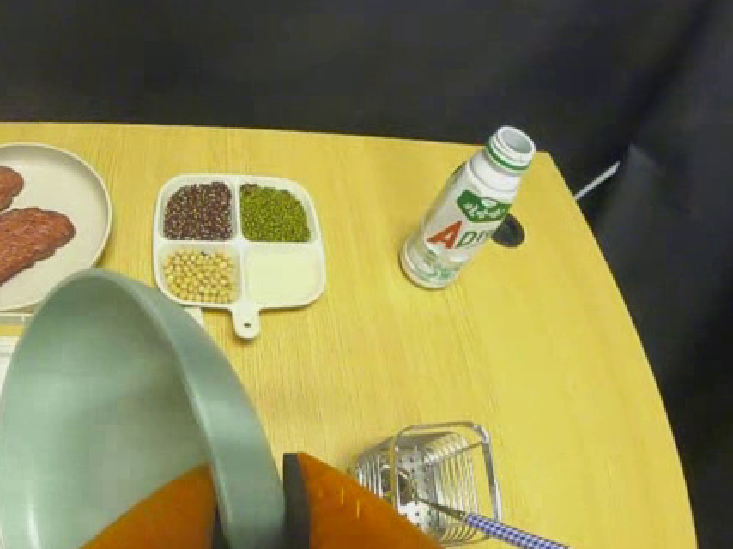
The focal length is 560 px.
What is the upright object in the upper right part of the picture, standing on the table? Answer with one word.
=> Bottle
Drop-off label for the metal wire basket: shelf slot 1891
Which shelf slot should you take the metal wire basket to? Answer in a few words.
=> Shelf slot 1891
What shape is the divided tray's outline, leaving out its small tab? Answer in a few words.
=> Square with rounded corners
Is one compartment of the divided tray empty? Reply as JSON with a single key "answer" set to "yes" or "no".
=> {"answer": "yes"}
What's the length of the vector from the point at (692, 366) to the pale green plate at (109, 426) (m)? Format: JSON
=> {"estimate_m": 1.058}
